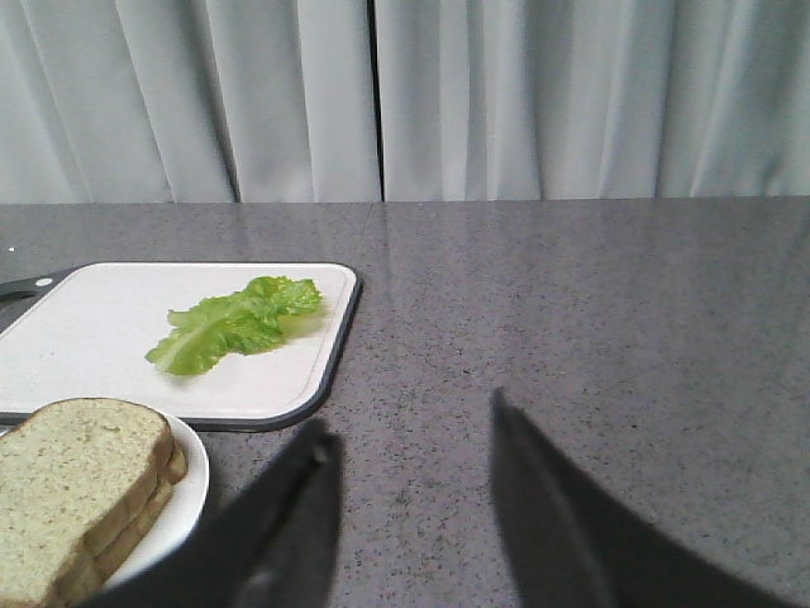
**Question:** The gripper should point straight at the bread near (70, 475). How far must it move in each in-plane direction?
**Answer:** left: 17.7 centimeters, then down: 13.5 centimeters

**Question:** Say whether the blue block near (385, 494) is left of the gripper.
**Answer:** I don't see the blue block anywhere in the frame.

